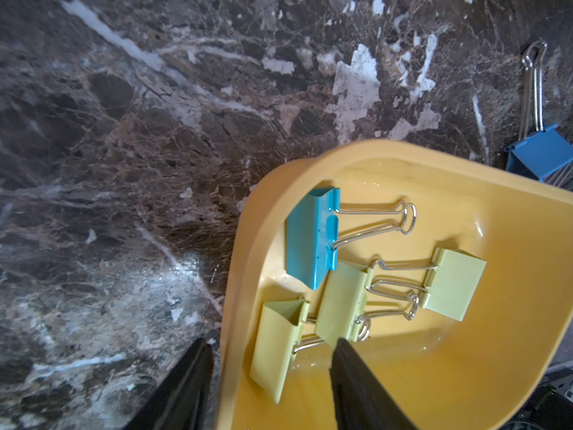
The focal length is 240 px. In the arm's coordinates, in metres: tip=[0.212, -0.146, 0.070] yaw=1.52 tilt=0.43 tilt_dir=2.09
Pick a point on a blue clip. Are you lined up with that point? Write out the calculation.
Blue clip: at (313, 242)
Going straight down, the gripper lands at: (238, 278)
Error right in the image ≈ 0.037 m
Error up in the image ≈ 0.026 m
Image right, in the arm's axes = (cos(yaw), sin(yaw)) = (cos(1.52), sin(1.52)) = (0.051, 0.999)
Image up, in the arm's axes = (-sin(yaw), cos(yaw)) = (-0.999, 0.051)
Move = error right * image right + error up * image up = 0.037 * (0.051, 0.999) + 0.026 * (-0.999, 0.051) = (-0.024, 0.038) m
Target = tip + move = (0.212, -0.146) + (-0.024, 0.038) = (0.188, -0.108) m
Distance to move = sqrt((-0.024)^2 + 0.038^2) = 0.045 m
Lined up (within 0.02 m)? 0.045 >= 0.02, so no
